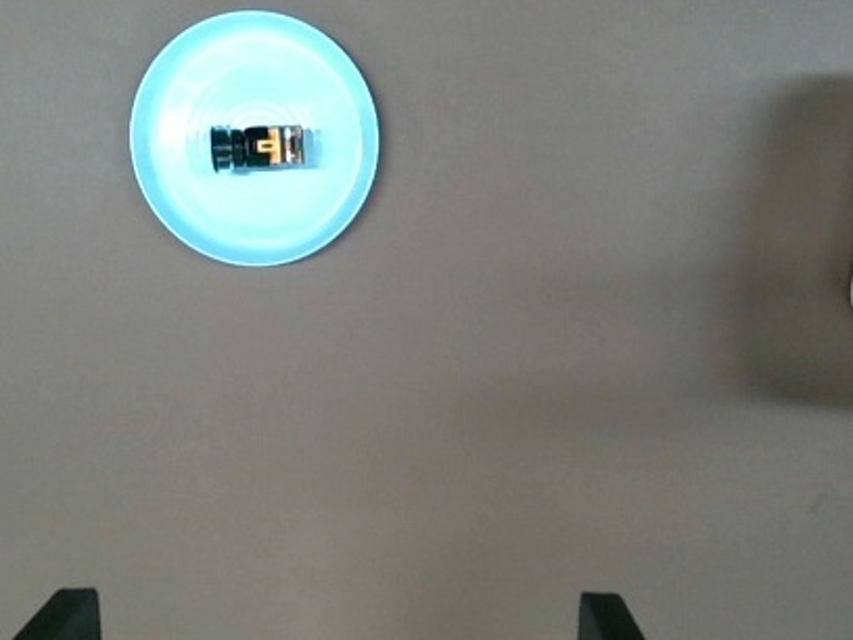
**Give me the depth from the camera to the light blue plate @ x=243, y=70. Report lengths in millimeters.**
600

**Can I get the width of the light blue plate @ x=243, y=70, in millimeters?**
184

